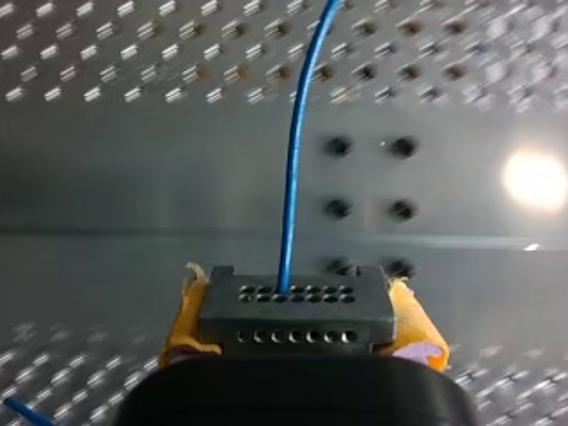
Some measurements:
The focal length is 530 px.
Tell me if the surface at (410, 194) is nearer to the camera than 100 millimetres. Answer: No.
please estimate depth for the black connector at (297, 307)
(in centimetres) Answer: About 11.2 centimetres from the camera.
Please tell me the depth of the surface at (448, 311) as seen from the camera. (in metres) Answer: The depth is 0.261 metres.
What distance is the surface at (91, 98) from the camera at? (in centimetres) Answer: 26.3 centimetres, roughly.
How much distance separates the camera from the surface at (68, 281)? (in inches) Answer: 10.9 inches from the camera.
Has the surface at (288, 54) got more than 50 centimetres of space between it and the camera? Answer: No.
